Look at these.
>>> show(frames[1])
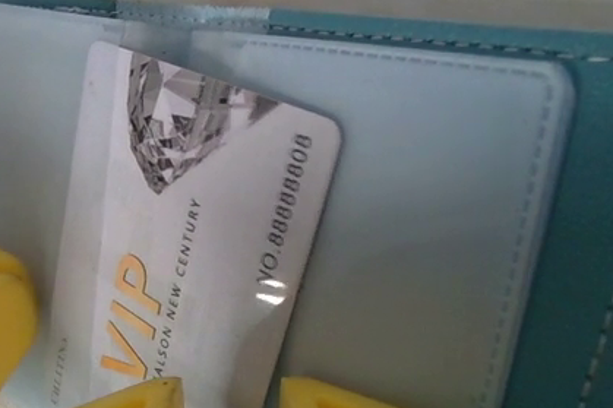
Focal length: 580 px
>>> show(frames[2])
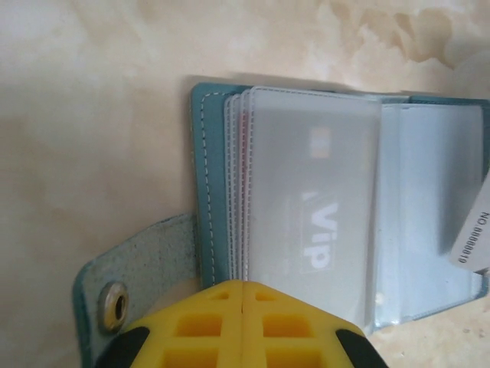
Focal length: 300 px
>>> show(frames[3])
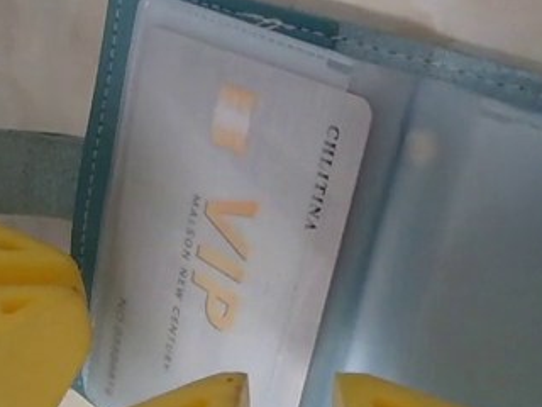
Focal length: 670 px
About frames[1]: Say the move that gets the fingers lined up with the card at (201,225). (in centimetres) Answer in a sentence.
Aiming the tool tip at the card at (201,225) without moving forward requires 0.6 cm to the left and 2.3 cm up.
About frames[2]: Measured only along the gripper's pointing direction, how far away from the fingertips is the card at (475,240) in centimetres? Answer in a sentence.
Ignoring sideways offset, the card at (475,240) is ahead of the fingertips along the approach axis by 3.9 cm.
